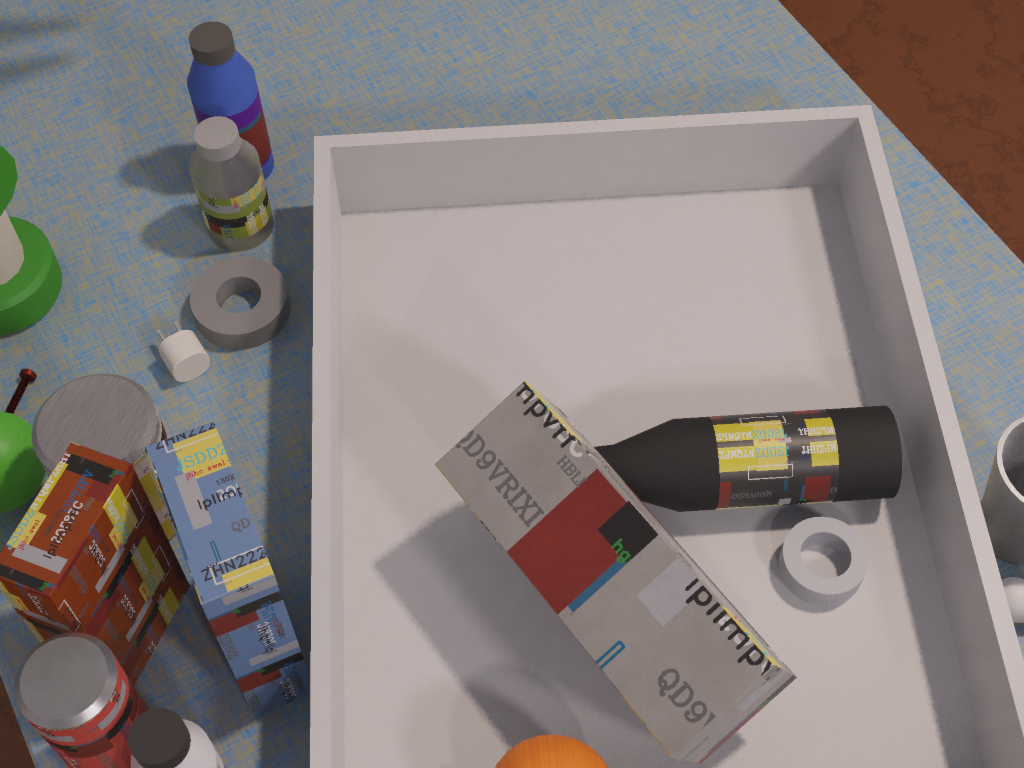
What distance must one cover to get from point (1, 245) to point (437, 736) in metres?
0.45

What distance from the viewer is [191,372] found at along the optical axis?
3.240 feet

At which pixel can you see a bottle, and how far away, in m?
(763, 459), 0.889 m

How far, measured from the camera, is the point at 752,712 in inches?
31.48

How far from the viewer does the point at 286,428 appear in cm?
97.3

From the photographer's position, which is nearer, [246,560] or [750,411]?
[246,560]

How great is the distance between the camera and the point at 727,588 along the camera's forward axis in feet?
2.97

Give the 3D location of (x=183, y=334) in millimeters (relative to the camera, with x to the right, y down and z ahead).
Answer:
(-226, -34, 982)

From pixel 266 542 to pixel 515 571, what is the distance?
16.3 centimetres

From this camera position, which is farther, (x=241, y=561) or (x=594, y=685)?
(x=594, y=685)

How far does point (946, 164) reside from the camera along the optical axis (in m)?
2.31

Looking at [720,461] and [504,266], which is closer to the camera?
[720,461]

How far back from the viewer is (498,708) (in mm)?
863

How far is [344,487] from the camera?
3.100 ft

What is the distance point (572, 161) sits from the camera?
1.04 metres

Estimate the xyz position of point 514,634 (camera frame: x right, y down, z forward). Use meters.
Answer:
(0.002, 0.156, 0.889)

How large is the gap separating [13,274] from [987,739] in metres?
0.71

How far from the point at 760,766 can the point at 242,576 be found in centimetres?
33.3
